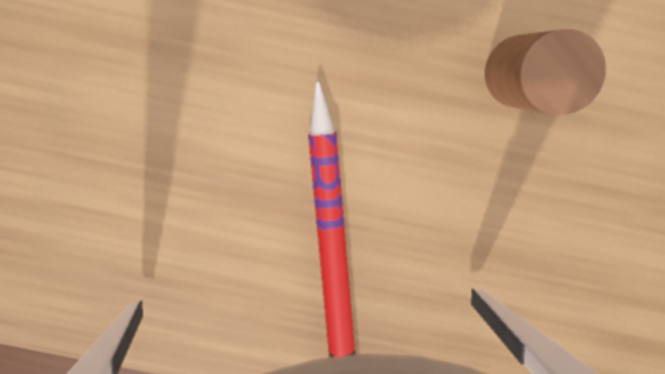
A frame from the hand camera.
I need to line up with the cylinder located at [546, 72]. How far sideways? Roughly is fine. Reply in plain English.
Roughly 5 cm to the right for the cylinder located at [546, 72].
Give the horizontal offset in the image from the fingertips to the point at [623, 20]. Roughly is fine. Answer in a sentence.
It's 8 cm to the right.
Give me the side offset to the point at [51, 263], measured from the fingertips. Roughly is fine. Tell me briefly.
7 cm to the left, approximately.
